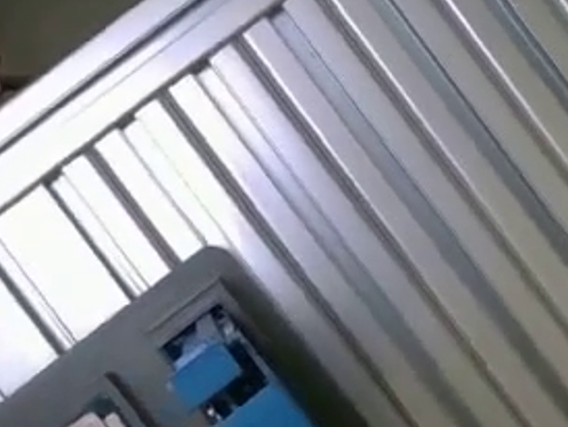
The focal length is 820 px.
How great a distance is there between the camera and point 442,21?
0.36 metres

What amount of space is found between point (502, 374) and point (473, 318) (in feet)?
0.09

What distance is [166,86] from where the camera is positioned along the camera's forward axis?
1.158 ft

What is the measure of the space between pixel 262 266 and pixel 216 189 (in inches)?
1.51

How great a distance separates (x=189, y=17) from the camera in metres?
0.35

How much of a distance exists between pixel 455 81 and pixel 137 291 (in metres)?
0.16

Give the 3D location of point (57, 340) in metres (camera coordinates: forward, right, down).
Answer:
(0.343, -0.098, 0.055)

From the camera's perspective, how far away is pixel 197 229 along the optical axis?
13.84 inches

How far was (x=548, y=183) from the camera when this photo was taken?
1.201 ft

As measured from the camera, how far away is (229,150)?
35.4 cm

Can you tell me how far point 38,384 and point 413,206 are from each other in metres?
0.18

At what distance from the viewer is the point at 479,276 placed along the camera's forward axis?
14.25 inches

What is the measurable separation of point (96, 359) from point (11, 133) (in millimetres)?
104

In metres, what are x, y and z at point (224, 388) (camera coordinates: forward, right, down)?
(0.191, -0.014, 0.042)

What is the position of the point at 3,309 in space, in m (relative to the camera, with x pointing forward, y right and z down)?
(0.341, -0.121, 0.042)

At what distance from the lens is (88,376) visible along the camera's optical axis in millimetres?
337

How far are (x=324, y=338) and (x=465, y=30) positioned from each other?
14.7cm

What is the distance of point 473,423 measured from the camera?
0.36 metres
